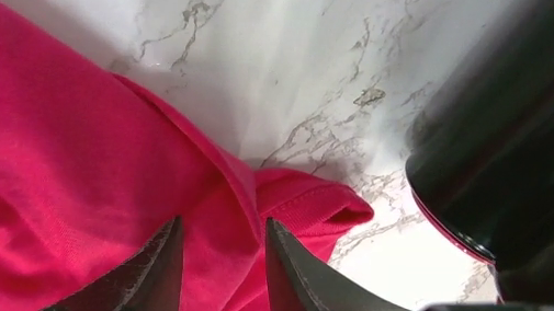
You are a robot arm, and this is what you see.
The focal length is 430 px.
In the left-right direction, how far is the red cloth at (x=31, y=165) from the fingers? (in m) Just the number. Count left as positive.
0.063
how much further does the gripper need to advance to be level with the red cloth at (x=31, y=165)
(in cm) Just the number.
1.2
